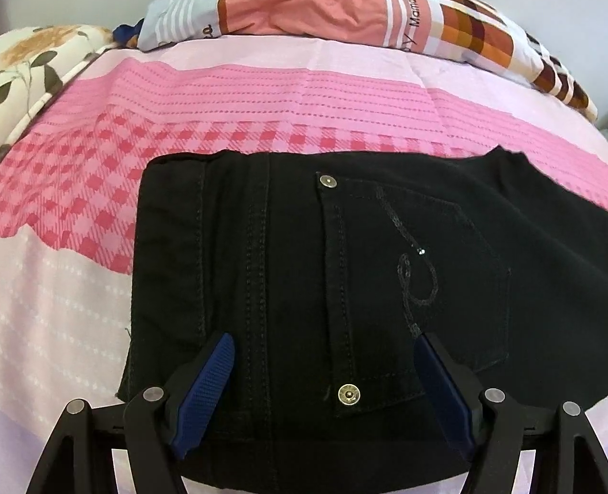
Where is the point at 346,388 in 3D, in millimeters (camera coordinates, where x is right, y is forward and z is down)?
(18, 116, 61)

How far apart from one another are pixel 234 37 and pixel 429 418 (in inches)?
21.50

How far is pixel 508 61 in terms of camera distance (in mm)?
388

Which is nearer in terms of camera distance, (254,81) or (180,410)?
(180,410)

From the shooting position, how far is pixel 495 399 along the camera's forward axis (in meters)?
0.062

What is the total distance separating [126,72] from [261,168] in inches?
11.39

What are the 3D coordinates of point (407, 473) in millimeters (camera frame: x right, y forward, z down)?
(46, 99, 104)

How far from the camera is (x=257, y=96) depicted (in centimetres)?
28.2

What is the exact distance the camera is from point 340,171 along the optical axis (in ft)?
0.573

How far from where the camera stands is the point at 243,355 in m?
0.119

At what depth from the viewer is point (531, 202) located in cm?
20.1

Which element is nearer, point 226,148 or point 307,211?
point 307,211

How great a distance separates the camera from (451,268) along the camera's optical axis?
0.154 meters

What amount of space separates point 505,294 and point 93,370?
0.831ft

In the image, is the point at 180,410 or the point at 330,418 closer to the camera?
the point at 180,410

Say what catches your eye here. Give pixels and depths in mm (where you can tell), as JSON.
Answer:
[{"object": "bed", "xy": [35, 296]}, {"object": "black pants", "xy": [369, 277], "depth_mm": 143}]

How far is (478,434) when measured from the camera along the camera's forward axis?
0.178ft

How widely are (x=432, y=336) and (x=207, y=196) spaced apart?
0.429 ft
